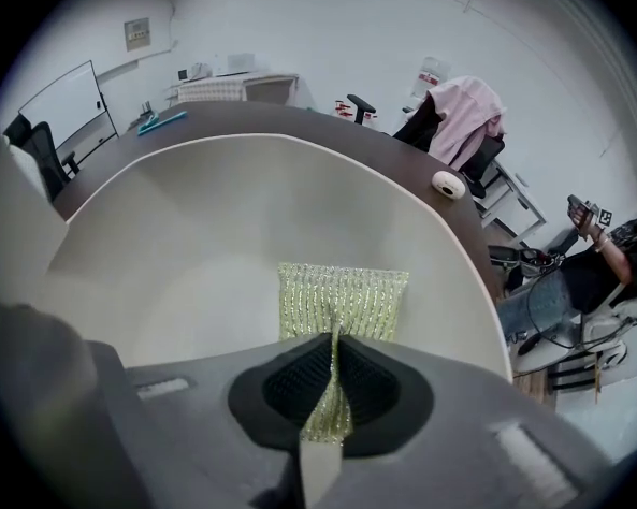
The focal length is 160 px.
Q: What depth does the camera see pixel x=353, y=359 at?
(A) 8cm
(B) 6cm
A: (A)
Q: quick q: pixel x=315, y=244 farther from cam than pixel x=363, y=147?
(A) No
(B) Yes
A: (A)
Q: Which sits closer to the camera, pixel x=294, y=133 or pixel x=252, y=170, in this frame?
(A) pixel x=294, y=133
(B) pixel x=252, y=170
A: (B)
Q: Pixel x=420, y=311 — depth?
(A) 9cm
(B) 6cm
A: (A)
